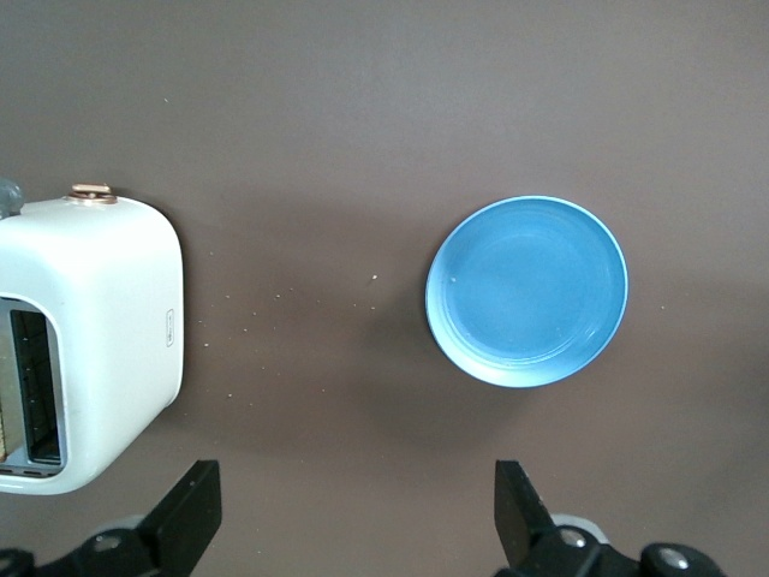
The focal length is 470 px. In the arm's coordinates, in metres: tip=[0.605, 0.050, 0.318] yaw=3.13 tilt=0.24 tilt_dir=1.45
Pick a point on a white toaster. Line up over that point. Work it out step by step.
White toaster: pixel (91, 327)
Spot straight below the gripper: (386, 252)
Error right in the picture: about -0.209 m
Error up in the picture: about -0.014 m
Picture right, in the arm's axes = (cos(yaw), sin(yaw)) = (cos(3.13), sin(3.13)) = (-1.000, 0.012)
Picture up, in the arm's axes = (-sin(yaw), cos(yaw)) = (-0.012, -1.000)
Move = error right * picture right + error up * picture up = -0.209 * (-1.000, 0.012) + (-0.014) * (-0.012, -1.000) = (0.209, 0.011) m
New position = tip + move = (0.605, 0.050) + (0.209, 0.011) = (0.814, 0.061) m
Length of the move = sqrt(0.209^2 + 0.011^2) = 0.209 m
Lined up before the move (within 0.02 m)? 0.209 >= 0.02, so no
